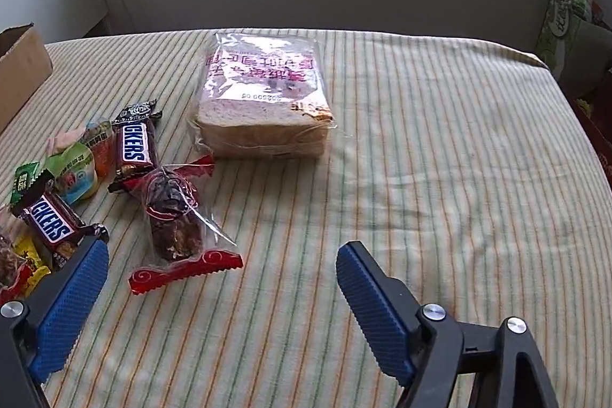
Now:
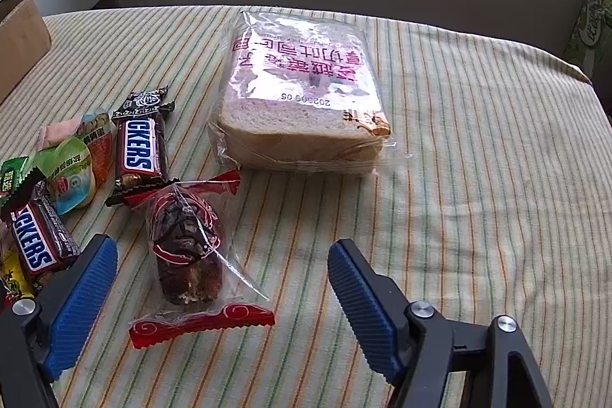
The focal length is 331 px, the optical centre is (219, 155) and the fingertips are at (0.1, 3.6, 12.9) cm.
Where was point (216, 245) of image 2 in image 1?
[194, 206]
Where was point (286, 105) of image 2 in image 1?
[248, 103]
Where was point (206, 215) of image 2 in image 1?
[187, 186]
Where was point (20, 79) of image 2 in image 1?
[27, 98]
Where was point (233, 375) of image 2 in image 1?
[214, 316]
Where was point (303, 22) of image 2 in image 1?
[267, 39]
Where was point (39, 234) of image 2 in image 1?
[57, 214]
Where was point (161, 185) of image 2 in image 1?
[152, 170]
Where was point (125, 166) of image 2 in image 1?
[123, 159]
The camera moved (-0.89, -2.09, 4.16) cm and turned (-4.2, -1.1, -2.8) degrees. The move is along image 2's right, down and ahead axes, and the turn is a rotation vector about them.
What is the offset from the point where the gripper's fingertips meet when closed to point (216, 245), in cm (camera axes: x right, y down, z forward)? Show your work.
Match in image 1: (194, 206)
Lens distortion: small
Without the rotation = (194, 206) rotated by (4.2, 1.1, 2.8) degrees = (199, 180)
Disparity in y = 180 - 245 = -65 px
Pixels from centre = 180 - 155 = 25 px
Depth = (focal length * move down - pixels from centre * move ahead) / disparity = (331 * (-2.09) - 25 * 4.16) / (-65) = (-691.79 - 104) / (-65) = -795.79 / (-65) = 12.2 cm
Right of the camera = (x - centre x) * depth / focal length = (216 - 219) * 12.2 / 331 = -0.1 cm
Down from the camera = (y - centre y) * depth / focal length = (245 - 155) * 12.2 / 331 = 3.3 cm
Offset = (right, down, depth) - fingertips = (-0.1, 3.3, 12.2) - (0.1, 3.6, 12.9) = (-0.2, -0.3, -0.7) cm
If I closed now, would that point be between the fingertips? yes
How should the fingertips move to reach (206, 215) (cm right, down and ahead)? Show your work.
Match in image 1: (187, 186)
Lens distortion: small
Without the rotation = (187, 186) rotated by (4.2, 1.1, 2.8) degrees = (193, 160)
Disparity in y = 160 - 215 = -55 px
Pixels from centre = 160 - 155 = 5 px
Depth = (focal length * move down - pixels from centre * move ahead) / disparity = (331 * (-2.09) - 5 * 4.16) / (-55) = (-691.79 - 20.8) / (-55) = -712.59 / (-55) = 13.0 cm
Right of the camera = (x - centre x) * depth / focal length = (206 - 219) * 13.0 / 331 = -0.5 cm
Down from the camera = (y - centre y) * depth / focal length = (215 - 155) * 13.0 / 331 = 2.4 cm
Offset = (right, down, depth) - fingertips = (-0.5, 2.4, 13.0) - (0.1, 3.6, 12.9) = (-0.6, -1.2, 0.1) cm
If I closed now, would that point be between the fingertips? maybe
